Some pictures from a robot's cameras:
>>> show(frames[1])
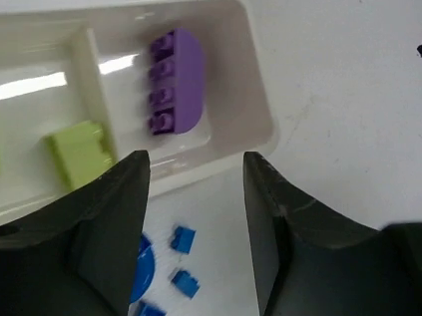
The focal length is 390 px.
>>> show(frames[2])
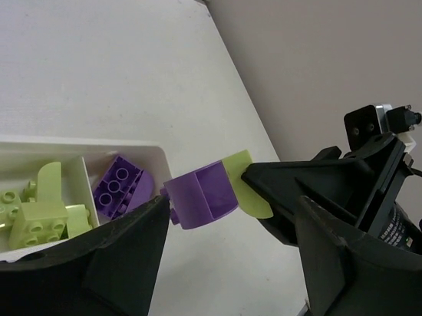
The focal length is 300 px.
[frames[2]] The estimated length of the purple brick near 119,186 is 6 centimeters.
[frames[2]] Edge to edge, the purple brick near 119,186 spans 3 centimeters.
